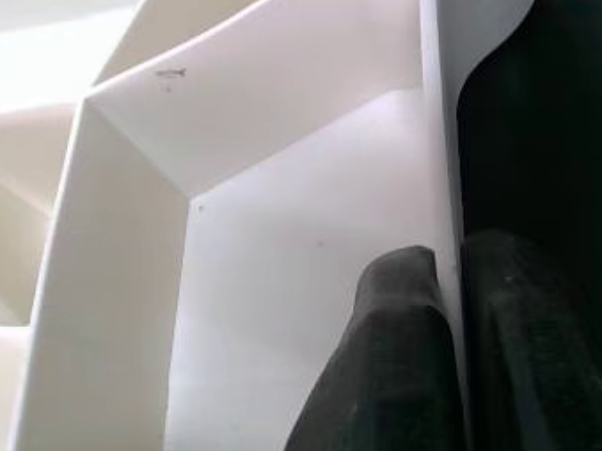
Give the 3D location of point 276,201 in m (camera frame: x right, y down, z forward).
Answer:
(-0.005, -0.005, 0.145)

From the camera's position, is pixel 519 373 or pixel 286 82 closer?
pixel 519 373

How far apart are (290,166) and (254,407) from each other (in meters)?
0.049

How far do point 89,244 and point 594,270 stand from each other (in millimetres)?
85

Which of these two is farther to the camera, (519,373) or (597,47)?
(597,47)

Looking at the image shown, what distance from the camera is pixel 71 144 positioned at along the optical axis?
0.136 m

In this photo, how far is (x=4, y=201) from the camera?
0.160 m

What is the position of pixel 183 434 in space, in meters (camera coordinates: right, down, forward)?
(-0.020, 0.036, 0.129)

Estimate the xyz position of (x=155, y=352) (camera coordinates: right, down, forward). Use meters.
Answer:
(-0.026, 0.023, 0.136)

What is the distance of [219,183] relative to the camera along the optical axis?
154mm

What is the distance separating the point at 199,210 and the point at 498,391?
3.94 inches

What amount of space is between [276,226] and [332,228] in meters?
0.012

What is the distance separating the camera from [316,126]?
0.147 meters

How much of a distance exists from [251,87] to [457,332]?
78 millimetres

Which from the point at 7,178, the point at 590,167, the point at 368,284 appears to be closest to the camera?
the point at 368,284

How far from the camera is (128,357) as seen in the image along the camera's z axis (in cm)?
13.0

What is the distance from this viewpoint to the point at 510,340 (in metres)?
0.065

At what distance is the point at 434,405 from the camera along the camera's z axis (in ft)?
0.198

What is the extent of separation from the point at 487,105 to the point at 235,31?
0.047 meters

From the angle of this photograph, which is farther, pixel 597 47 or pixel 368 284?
pixel 597 47

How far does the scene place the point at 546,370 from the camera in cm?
6.1

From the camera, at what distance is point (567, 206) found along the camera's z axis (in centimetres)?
11.4

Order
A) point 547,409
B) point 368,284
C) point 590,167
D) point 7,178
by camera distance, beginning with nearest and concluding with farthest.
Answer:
point 547,409, point 368,284, point 590,167, point 7,178
